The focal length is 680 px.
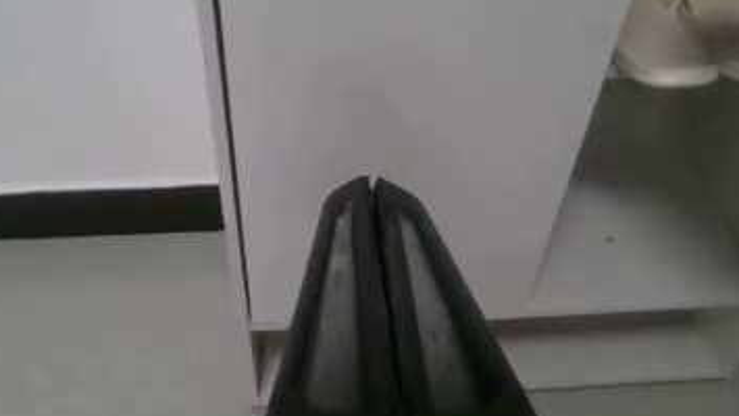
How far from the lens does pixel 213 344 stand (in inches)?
27.90

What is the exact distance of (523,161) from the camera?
474mm

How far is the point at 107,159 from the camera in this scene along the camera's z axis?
740mm

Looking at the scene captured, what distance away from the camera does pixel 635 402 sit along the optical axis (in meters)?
0.70

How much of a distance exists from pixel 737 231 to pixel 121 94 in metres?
0.62

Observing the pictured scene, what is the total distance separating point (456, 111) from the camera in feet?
1.43

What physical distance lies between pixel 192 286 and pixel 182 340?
7.2 cm

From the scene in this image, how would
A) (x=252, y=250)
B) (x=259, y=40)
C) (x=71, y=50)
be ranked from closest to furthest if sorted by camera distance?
1. (x=259, y=40)
2. (x=252, y=250)
3. (x=71, y=50)

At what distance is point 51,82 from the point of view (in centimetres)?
67.2

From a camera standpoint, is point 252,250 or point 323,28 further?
point 252,250

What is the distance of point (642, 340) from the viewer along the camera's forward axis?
721mm

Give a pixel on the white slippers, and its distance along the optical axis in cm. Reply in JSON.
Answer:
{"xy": [725, 17], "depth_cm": 55.1}

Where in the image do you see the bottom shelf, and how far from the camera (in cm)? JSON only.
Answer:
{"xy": [652, 254], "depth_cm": 66.4}

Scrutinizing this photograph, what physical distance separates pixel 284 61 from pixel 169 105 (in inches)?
14.13

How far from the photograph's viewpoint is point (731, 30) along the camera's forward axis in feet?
1.76

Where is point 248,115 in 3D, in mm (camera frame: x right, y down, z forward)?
(-72, -55, 406)

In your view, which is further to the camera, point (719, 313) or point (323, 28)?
point (719, 313)

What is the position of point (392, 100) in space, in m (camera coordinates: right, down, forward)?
(0.013, -0.064, 0.419)

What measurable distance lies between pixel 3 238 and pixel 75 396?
24.0 cm
